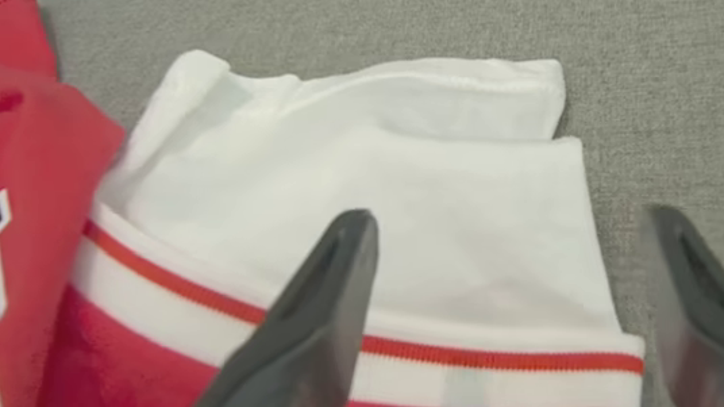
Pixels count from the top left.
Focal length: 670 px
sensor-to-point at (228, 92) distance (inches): 7.3
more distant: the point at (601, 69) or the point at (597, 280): point at (601, 69)
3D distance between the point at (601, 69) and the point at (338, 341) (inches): 5.4
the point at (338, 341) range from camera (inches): 3.4
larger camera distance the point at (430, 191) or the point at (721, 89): point at (721, 89)
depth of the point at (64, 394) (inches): 5.5
